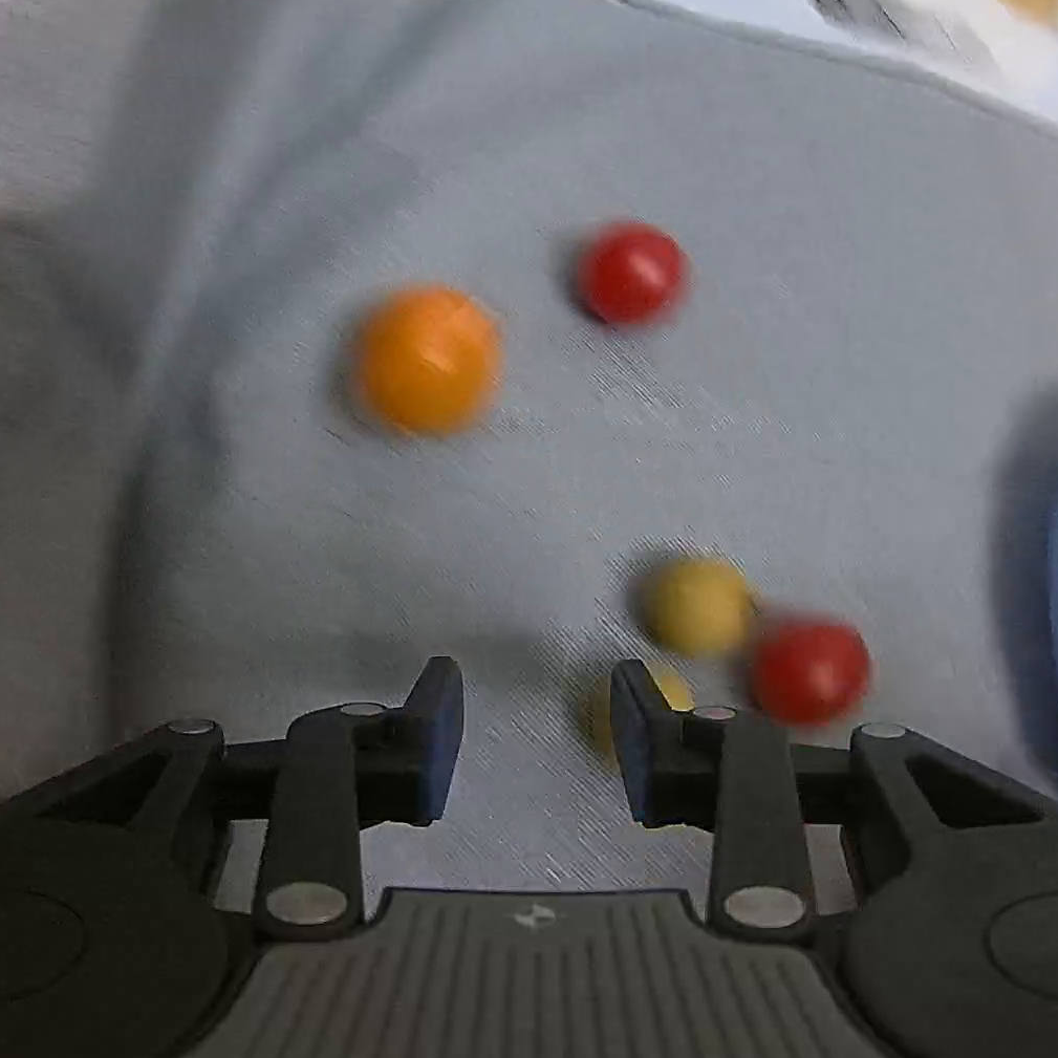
> Does dragging the bright red round tomato at x=808, y=665 leftward take it away from the middle of the image?
no
> If a printed copy of the photo were rotated by 180 degrees twice, where would the yellow-green fruit at x=697, y=608 be, left or right?
right
> If you pan a magnifier downward starting at the photo's top edge, which of the small orange at x=430, y=352 or the yellow-green fruit at x=697, y=608 does it pass over first?
the small orange
> To look directly at the yellow-green fruit at x=697, y=608, should a person sharing the camera's viewpoint turn right or left?
right
> Coming at the small orange at x=430, y=352 from the side opposite the bright red round tomato at x=808, y=665: is that the right or left in the camera image?
left
